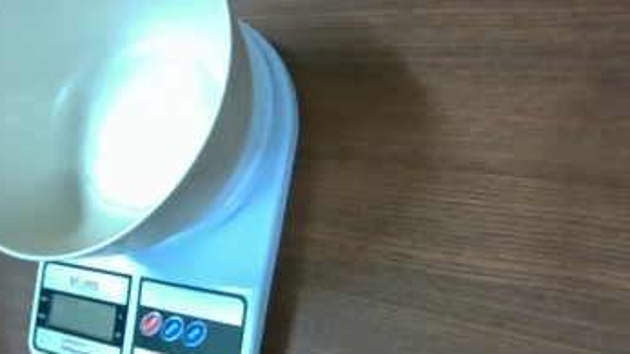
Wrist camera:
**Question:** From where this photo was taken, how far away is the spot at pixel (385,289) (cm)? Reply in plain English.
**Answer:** It's roughly 29.7cm from the lens.

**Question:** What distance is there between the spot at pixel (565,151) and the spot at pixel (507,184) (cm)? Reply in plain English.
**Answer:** About 2.9cm, straight-line.

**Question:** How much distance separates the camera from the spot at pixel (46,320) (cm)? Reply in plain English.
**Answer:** Depth: 33.7cm.

